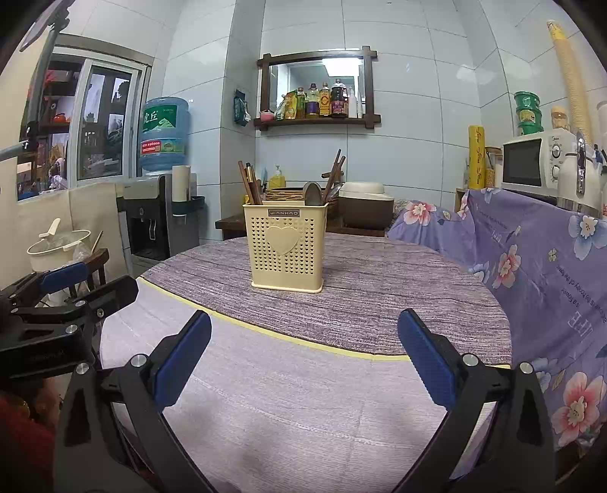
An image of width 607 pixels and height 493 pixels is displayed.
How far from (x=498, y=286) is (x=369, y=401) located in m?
0.712

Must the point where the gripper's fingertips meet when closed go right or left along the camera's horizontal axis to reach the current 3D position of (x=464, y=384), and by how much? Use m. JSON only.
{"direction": "right", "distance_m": 0.051}

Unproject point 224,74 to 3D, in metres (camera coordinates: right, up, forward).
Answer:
(-0.417, 0.892, 0.933)

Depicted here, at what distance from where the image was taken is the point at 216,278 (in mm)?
461

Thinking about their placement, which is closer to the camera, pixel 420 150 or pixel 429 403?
pixel 429 403

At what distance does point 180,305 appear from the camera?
35.0 centimetres

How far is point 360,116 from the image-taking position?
3.782 ft

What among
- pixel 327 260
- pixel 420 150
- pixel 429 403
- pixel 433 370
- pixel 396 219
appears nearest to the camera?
pixel 433 370

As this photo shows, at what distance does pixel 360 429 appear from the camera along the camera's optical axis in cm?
15.0

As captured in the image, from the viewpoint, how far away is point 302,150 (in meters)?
1.342

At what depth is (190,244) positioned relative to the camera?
113.6 centimetres

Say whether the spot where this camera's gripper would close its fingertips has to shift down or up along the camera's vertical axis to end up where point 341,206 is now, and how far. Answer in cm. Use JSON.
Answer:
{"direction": "up", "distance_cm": 19.2}

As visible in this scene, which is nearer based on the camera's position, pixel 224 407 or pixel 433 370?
pixel 433 370

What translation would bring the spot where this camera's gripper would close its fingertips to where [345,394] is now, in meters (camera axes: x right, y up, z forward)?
(0.040, -0.111, 0.064)

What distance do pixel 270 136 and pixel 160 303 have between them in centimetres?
129.0

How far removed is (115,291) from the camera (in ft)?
0.341

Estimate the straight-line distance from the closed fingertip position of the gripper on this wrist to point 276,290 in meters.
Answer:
0.297

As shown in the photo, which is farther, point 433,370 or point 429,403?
point 429,403

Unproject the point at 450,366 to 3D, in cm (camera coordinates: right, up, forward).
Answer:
(5.2, -4.3, 6.2)

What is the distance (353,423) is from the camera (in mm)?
158

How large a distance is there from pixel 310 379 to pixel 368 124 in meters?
1.315

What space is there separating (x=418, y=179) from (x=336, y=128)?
569mm

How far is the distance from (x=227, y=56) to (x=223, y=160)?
60.9 centimetres

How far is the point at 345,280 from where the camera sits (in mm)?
456

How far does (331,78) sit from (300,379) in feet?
5.001

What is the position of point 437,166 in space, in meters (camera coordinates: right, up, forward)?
(0.788, 0.462, 1.170)

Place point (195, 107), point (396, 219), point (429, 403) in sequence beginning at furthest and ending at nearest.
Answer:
point (195, 107), point (396, 219), point (429, 403)
